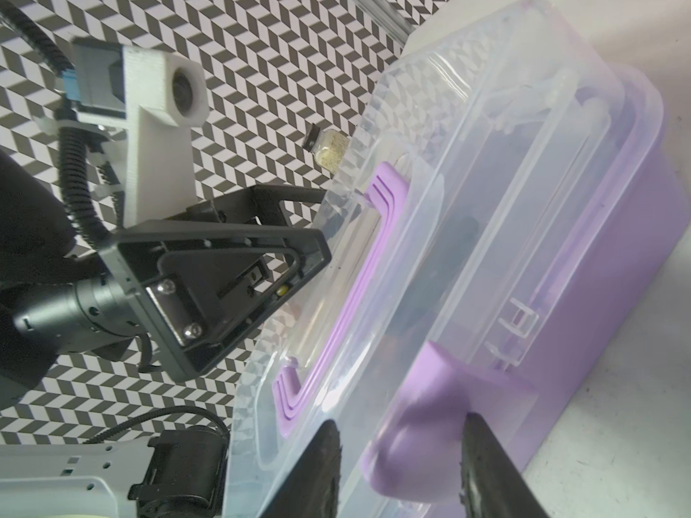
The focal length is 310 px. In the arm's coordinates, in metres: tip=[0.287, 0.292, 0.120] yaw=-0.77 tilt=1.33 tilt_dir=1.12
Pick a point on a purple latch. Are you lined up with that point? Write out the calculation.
Purple latch: at (425, 412)
Spot straight below the gripper: (384, 430)
Offset right in the picture ≈ 0.014 m
Offset up in the picture ≈ 0.003 m
Picture right, in the arm's axes = (cos(yaw), sin(yaw)) = (cos(-0.77), sin(-0.77)) = (0.718, -0.696)
Picture up, in the arm's axes = (-sin(yaw), cos(yaw)) = (0.696, 0.718)
Move = offset right × picture right + offset up × picture up = 0.014 × (0.718, -0.696) + 0.003 × (0.696, 0.718) = (0.012, -0.008) m
Goal = tip + move = (0.287, 0.292) + (0.012, -0.008) = (0.299, 0.284) m
Distance to move = √(0.012² + (-0.008)²) = 0.014 m
Lined up (within 0.02 m)? 0.014 < 0.02, so yes
